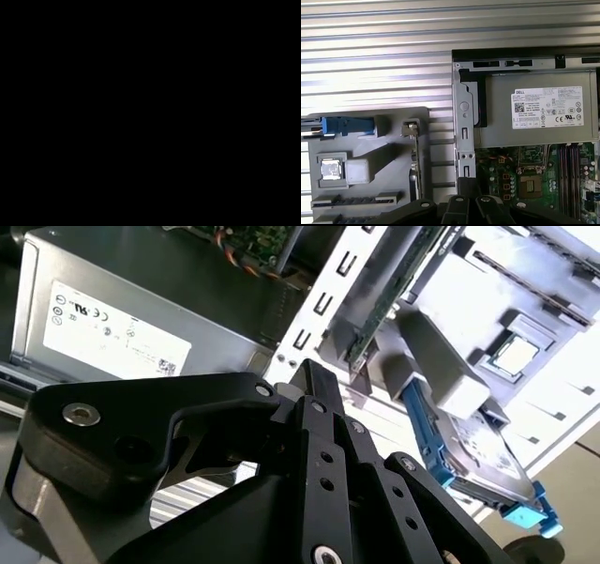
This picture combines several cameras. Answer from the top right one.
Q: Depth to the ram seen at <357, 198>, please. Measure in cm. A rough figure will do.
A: about 37 centimeters
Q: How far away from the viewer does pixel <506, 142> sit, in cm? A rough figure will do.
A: about 22 centimeters
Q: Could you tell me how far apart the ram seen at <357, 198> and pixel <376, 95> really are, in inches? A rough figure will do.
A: about 7 inches
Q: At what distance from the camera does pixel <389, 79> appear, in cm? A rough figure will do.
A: about 38 centimeters
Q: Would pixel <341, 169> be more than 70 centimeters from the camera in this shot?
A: no
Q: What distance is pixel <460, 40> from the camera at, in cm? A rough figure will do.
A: about 38 centimeters
